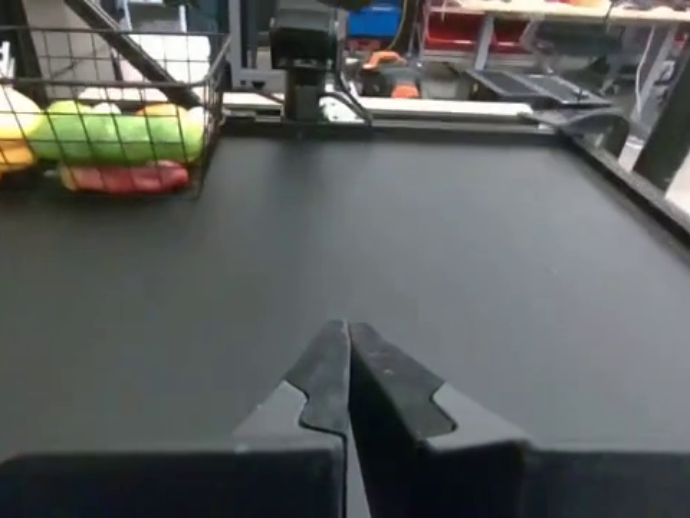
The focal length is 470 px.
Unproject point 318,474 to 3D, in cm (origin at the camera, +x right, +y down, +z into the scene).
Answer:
(-0.2, 1.6, 3.4)

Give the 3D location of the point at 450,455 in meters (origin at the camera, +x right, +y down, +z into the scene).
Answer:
(0.012, 0.023, 0.056)

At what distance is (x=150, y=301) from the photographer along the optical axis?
342 millimetres

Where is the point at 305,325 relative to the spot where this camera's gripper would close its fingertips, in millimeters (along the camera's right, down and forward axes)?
(-30, 29, 227)

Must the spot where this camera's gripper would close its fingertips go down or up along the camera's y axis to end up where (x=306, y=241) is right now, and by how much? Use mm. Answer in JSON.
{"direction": "up", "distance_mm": 36}

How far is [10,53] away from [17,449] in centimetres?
51.3

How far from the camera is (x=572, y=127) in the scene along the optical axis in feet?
2.197

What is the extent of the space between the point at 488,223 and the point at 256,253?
0.776 ft

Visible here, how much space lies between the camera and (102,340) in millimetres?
305

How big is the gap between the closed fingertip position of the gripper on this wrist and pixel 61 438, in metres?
0.223

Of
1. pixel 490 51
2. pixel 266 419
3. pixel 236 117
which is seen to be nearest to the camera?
pixel 266 419

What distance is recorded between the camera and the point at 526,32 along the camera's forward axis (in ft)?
10.975

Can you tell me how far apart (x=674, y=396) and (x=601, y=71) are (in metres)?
3.896

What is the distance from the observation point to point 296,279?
1.246 ft

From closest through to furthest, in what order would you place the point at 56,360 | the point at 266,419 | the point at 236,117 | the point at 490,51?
the point at 266,419, the point at 56,360, the point at 236,117, the point at 490,51

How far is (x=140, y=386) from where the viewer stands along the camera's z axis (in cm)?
27.8

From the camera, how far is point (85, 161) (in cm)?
43.9

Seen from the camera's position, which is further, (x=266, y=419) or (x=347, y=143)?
(x=347, y=143)

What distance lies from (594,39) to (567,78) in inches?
11.43

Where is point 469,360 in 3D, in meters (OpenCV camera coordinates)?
(0.084, 0.069, 0.324)

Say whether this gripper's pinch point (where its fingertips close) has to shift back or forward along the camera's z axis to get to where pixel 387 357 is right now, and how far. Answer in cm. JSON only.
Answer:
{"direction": "back", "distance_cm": 2.2}

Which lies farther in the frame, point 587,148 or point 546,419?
point 587,148

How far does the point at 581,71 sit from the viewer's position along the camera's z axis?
11.561 feet

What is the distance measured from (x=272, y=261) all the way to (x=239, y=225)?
68 mm

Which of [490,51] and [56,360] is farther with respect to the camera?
[490,51]

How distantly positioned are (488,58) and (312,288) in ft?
11.606

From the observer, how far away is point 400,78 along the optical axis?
2189mm
